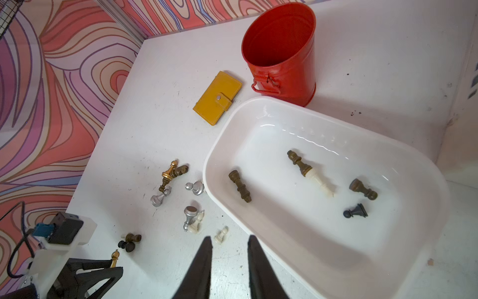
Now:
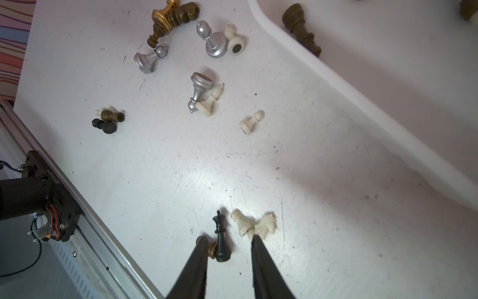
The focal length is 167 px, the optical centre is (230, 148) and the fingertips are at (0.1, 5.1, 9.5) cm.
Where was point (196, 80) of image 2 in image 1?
[186, 212]
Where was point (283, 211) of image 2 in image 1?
out of view
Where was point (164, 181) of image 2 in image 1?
[168, 287]
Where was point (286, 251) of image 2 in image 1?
out of view
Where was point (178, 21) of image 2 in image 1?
[176, 175]
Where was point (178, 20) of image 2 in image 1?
[176, 174]
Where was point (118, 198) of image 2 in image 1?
out of view
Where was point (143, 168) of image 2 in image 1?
[153, 278]
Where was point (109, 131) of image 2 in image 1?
[130, 249]
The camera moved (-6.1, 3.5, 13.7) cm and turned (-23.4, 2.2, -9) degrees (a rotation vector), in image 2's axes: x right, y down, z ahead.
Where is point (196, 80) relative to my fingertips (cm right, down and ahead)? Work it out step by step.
Match in image 1: (186, 212)
Lens distortion: small, but non-square pixels can throw off triangulation
Depth by eye ≈ 18.4 cm
Right of the camera ≈ -3.8 cm
Down from the camera ≈ -7.1 cm
From the fingertips = (right, down, depth) - fingertips = (-3.8, -7.1, 18.4) - (0.1, 5.1, 9.5) = (-3.9, -12.2, 8.9) cm
Is that point where the fingertips would close? no
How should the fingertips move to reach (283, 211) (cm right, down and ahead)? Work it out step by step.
Match in image 1: out of view, so can't triangulate
Depth by eye ≈ 16.9 cm
Right of the camera ≈ 5.4 cm
Down from the camera ≈ 5.9 cm
From the fingertips = (right, down, depth) - fingertips = (5.4, 5.9, 16.9) - (0.1, 5.1, 9.5) = (5.3, 0.8, 7.4) cm
Is that point where the fingertips would close? no
